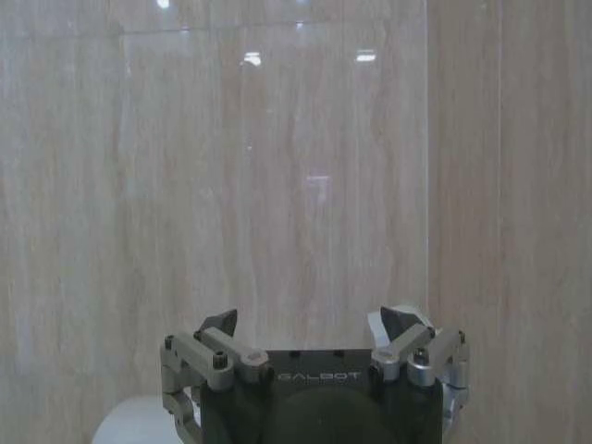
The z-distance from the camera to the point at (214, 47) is 66.7 centimeters.
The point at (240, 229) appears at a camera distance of 68.7 centimeters.
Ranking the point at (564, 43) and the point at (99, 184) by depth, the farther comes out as the point at (99, 184).
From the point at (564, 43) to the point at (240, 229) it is 57.9 centimeters.
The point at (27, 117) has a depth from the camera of 69.5 centimeters.
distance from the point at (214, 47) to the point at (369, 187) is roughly 41.8 centimeters
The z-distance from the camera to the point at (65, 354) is 71.5 centimeters.
